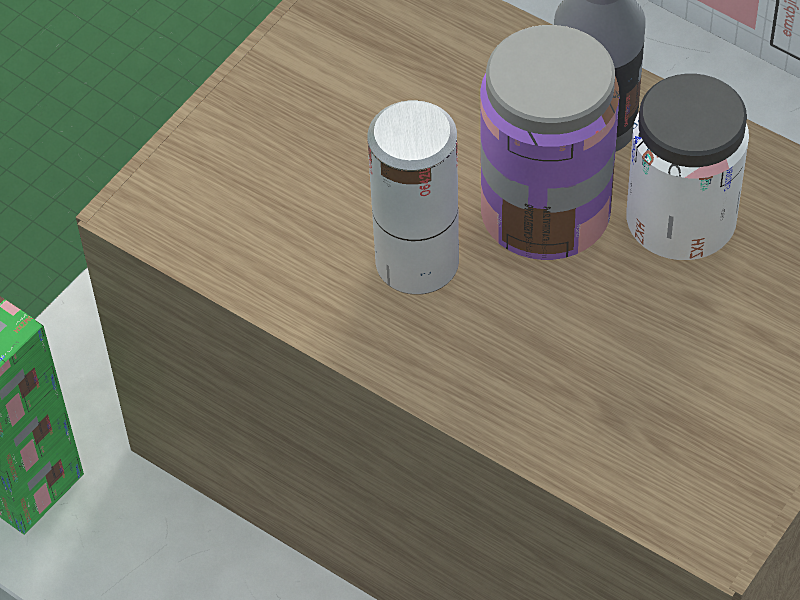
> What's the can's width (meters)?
0.05 m, roughly.
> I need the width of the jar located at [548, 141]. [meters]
About 0.08 m.
